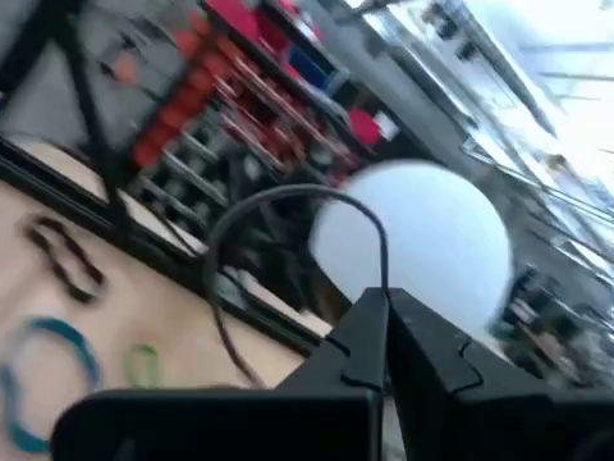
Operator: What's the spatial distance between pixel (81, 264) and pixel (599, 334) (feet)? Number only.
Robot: 19.9
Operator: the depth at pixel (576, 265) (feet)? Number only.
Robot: 16.9
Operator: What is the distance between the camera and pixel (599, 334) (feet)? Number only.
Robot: 16.2
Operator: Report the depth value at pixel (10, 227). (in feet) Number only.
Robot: 1.8
